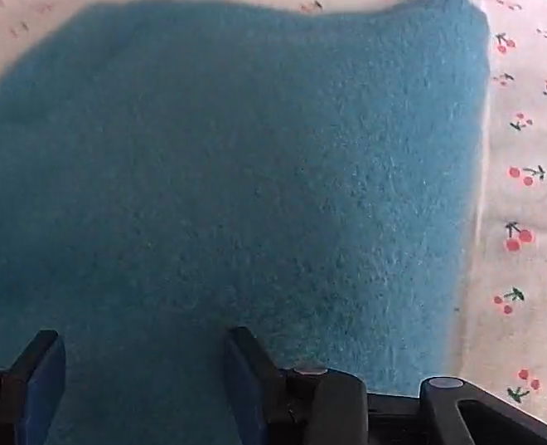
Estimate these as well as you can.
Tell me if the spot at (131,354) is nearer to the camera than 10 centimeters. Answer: No
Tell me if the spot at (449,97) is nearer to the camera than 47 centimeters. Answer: Yes
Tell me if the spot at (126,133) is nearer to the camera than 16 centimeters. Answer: No
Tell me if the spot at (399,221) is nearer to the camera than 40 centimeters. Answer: Yes
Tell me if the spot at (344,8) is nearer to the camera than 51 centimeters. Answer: Yes
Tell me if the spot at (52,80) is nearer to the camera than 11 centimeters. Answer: No
